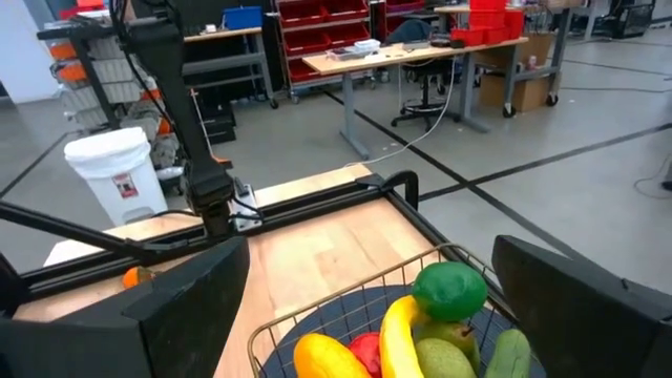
How far should you strafe to line up with the green fruit @ (448, 287)?
right 10.9 cm
How far forward along the gripper's axis does the cucumber sit relative to the gripper's fingertips?
approx. 14.2 cm
fingertips—the basket @ (328, 315) distance?
approx. 43.2 cm
If the end effector travels 40 cm straight along where it's pointed, does it stop short of the green fruit @ (448, 287)? Write 1 for yes and 0 for no.
0
Which way, up or down in its own camera frame, should the end effector shift to point directly at the cucumber?
down
Check: the cucumber lies to the left of the end effector? Write 1 for yes and 0 for no.
0
